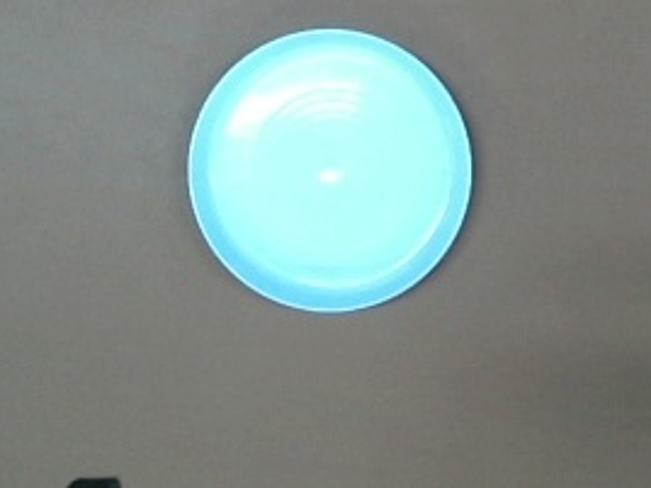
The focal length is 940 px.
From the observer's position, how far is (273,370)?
659 mm

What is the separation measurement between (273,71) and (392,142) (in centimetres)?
9.2

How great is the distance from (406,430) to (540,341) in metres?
0.110

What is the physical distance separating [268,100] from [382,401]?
21.8 centimetres

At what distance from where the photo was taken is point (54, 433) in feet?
2.241

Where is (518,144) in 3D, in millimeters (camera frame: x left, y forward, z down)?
(-131, 623, -67)

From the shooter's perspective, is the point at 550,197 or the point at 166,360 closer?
the point at 550,197

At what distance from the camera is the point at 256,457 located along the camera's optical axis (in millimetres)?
666

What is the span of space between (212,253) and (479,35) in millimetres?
234

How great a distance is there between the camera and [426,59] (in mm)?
626

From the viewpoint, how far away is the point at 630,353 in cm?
62.6

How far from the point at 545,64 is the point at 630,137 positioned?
76 millimetres

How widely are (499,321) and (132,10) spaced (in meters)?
0.325

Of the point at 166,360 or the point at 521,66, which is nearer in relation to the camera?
the point at 521,66

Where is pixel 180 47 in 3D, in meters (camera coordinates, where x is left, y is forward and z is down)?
(0.096, 0.647, -0.133)

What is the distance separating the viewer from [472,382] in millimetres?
642

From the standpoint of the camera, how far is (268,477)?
2.186 ft

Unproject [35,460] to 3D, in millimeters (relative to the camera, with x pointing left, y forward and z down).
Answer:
(195, 686, 146)

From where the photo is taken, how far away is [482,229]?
631 millimetres

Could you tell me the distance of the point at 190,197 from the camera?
25.83 inches
